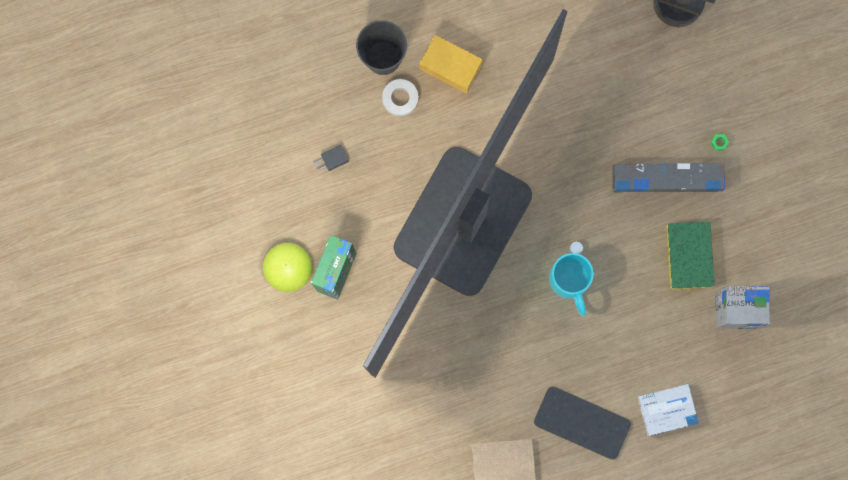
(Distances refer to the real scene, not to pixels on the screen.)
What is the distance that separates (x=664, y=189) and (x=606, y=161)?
0.375 ft

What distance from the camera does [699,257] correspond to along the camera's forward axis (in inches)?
134.88

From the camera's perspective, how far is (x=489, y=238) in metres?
3.449

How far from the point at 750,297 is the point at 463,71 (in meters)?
0.617

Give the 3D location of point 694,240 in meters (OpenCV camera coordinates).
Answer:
(0.459, 0.001, 3.429)

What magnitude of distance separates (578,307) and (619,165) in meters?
0.252

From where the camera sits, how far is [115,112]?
137.32 inches

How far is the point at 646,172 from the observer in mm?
3434

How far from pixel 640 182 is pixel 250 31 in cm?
72.2

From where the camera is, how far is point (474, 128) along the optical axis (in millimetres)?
3479

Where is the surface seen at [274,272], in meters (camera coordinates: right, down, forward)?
(-0.250, 0.054, 3.384)

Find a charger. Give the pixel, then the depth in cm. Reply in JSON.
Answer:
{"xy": [333, 158], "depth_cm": 345.8}

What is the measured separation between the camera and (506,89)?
11.437ft

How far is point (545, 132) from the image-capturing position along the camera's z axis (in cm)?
347.8

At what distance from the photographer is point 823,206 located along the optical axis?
3.460m
